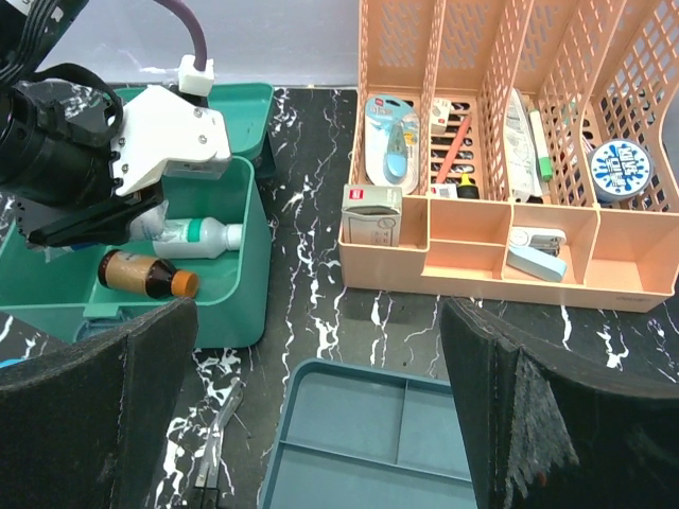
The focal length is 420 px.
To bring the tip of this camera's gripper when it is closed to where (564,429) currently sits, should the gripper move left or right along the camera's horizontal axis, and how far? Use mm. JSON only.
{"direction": "right", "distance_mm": 47}

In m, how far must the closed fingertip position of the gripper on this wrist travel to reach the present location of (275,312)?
0.313

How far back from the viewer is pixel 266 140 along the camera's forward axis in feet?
1.624

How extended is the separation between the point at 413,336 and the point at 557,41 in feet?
1.348

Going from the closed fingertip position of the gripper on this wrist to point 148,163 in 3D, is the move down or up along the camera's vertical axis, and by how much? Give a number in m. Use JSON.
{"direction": "up", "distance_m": 0.076}

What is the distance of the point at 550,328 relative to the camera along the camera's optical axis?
1.410ft

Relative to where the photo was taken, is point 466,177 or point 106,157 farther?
point 466,177

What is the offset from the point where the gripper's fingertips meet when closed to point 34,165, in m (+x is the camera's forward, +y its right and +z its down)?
(0.085, -0.166, -0.069)

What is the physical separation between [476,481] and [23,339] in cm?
50.8

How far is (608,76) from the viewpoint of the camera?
54.4 cm

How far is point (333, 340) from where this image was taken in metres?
0.434

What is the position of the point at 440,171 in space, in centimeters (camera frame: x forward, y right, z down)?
(52.6, 12.7, -11.0)

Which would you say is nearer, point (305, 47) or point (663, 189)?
point (663, 189)

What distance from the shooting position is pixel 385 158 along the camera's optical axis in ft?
1.695

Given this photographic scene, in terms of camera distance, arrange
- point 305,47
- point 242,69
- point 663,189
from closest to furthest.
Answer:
point 663,189
point 305,47
point 242,69

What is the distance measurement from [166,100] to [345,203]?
0.561 ft

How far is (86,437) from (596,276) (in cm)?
50.0

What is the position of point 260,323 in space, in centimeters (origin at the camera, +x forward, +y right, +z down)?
(41.6, -8.0, 6.5)

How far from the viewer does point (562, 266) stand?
409 millimetres

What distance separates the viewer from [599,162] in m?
0.437

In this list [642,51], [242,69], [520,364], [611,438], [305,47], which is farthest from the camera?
[242,69]

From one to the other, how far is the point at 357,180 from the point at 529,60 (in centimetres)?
29.2

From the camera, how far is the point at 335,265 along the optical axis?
1.571 feet

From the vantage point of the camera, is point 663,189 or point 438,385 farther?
point 663,189

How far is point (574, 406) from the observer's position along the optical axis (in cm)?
6.9

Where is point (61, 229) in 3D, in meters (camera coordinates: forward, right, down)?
(0.284, -0.192, -0.020)

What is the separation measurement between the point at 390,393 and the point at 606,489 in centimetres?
35.0
